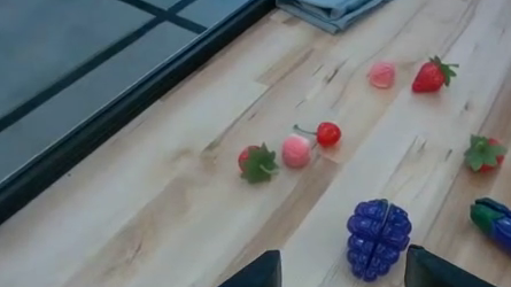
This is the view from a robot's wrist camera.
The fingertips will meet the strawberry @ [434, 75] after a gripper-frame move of thirteen centimetres to the right, five centimetres up and thirty-three centimetres forward.
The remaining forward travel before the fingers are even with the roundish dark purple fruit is sixteen centimetres.
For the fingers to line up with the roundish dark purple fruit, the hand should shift four centimetres to the right.
